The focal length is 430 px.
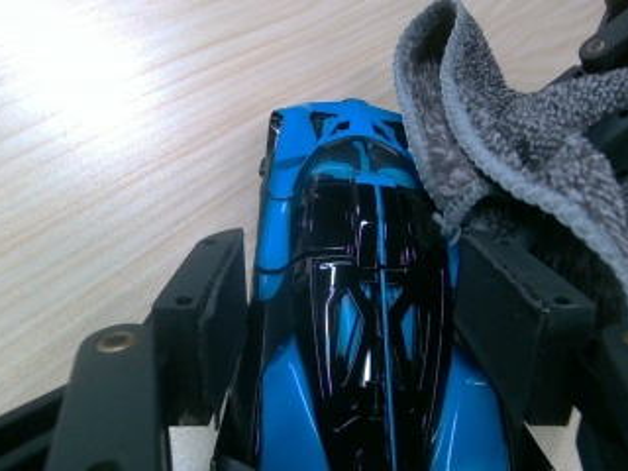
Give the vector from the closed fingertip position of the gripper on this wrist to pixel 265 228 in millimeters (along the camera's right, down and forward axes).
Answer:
(-22, -9, 6)

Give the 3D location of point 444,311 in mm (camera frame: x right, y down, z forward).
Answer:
(30, 17, 99)

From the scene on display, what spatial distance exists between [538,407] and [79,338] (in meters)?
0.11

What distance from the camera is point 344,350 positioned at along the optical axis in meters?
0.10

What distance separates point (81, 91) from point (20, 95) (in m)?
0.02

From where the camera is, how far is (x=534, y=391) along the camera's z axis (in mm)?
67

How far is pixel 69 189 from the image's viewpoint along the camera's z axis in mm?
148

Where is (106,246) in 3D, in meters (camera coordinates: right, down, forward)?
(-0.067, 0.003, 0.137)

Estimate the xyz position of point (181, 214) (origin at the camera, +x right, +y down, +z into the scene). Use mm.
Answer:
(-46, -7, 148)

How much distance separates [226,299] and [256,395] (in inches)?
0.91

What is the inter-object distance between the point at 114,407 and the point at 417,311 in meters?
0.07

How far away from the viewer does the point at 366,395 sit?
9.1cm

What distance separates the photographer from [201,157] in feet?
0.54

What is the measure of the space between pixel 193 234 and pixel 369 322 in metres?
0.07

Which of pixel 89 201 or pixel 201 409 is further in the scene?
pixel 89 201

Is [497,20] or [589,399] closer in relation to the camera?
[589,399]

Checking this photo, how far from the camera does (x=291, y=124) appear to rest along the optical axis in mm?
145

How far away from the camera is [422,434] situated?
8.9cm

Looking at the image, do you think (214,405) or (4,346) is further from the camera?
(4,346)

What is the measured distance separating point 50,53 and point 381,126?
0.15 metres

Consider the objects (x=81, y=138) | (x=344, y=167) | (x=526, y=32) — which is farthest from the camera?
(x=526, y=32)

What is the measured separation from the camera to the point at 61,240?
0.447ft

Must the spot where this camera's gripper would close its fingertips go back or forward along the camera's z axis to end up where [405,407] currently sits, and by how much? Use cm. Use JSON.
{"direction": "back", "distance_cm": 2.3}

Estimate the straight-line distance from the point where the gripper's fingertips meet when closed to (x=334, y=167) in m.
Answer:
0.04

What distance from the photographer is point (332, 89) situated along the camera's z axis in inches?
7.85

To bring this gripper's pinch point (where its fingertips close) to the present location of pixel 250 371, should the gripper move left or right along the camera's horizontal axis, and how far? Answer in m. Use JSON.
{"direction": "left", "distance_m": 0.022}

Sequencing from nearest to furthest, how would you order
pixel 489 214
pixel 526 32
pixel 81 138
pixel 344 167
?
1. pixel 489 214
2. pixel 344 167
3. pixel 81 138
4. pixel 526 32
